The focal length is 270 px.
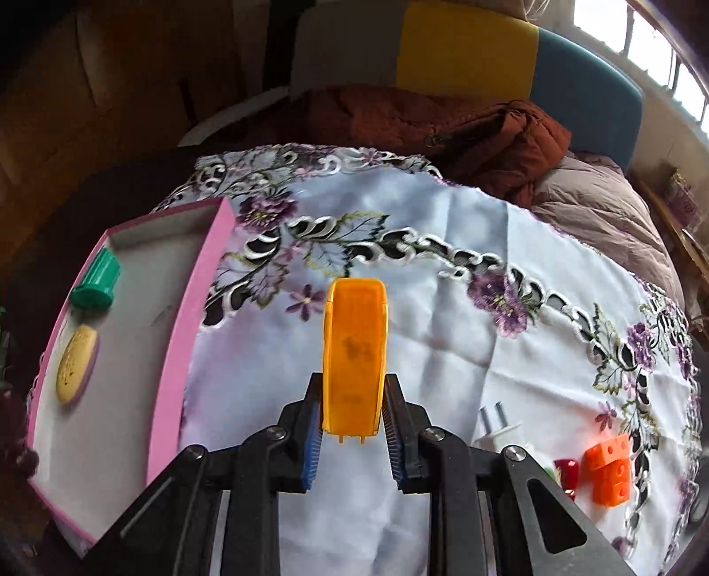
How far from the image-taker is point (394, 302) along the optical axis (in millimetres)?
192

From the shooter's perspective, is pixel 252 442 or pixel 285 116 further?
pixel 285 116

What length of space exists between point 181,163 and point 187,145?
246 millimetres

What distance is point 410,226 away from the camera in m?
0.23

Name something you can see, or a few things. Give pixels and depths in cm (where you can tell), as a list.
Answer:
- embroidered white cloth (444,355): 17.3 cm
- brown jacket (444,128): 41.8 cm
- orange block (608,470)
- white plug adapter (508,439): 11.7 cm
- orange plastic case (355,355): 10.7 cm

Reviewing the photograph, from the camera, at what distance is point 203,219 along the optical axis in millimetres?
228

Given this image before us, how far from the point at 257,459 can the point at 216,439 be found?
0.10 m

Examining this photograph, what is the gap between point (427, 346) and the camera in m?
0.18

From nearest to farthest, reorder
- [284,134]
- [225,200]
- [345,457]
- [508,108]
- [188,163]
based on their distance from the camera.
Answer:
[345,457] < [225,200] < [188,163] < [508,108] < [284,134]

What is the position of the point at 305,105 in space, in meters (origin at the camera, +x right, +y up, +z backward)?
(-0.120, 0.523, -0.546)

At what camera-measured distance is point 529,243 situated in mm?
232

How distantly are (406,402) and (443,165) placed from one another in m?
0.49

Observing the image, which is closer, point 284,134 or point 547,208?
point 547,208

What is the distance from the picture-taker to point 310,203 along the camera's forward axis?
0.26 meters

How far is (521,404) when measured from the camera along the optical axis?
0.504 ft

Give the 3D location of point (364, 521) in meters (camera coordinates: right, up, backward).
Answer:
(0.006, -0.117, -0.118)

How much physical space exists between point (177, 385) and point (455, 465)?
0.16 m

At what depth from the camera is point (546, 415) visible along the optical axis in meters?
0.15
